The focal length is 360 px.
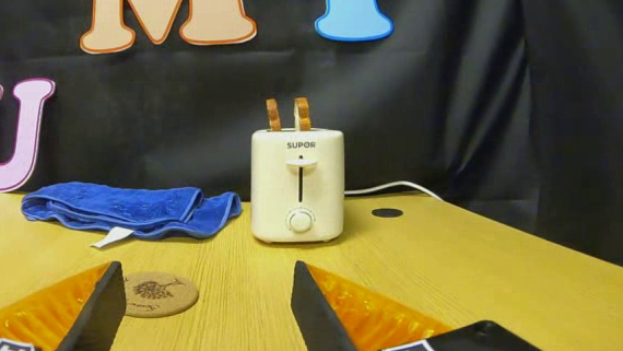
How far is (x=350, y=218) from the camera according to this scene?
60.7 cm

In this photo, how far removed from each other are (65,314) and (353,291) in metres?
0.106

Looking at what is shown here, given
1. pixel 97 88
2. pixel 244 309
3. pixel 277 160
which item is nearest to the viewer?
pixel 244 309

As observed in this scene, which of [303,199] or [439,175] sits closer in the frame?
[303,199]

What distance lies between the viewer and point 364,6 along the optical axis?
63.7cm

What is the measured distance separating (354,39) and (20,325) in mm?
707

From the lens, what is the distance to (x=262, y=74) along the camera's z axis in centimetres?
65.3

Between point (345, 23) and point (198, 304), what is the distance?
614 mm

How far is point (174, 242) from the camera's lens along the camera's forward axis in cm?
46.9

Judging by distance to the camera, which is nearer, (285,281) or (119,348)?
(119,348)

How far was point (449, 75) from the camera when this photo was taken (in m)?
0.694

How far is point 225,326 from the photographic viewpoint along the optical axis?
27.9 centimetres

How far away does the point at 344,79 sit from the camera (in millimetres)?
672

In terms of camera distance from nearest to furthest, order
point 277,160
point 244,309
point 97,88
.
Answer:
1. point 244,309
2. point 277,160
3. point 97,88

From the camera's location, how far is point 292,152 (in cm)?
44.1

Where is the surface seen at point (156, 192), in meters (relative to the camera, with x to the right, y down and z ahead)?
(-0.281, 0.043, 0.603)

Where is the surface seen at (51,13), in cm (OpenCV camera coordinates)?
(-56.2, -39.8, 53.8)

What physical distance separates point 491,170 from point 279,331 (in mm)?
664

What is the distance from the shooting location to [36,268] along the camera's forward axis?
309 millimetres

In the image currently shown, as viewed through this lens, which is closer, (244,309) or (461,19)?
(244,309)

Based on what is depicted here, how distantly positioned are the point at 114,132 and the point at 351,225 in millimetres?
516

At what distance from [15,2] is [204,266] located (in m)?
0.810

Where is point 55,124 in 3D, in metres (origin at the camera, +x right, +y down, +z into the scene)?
(-0.551, -0.110, 0.606)
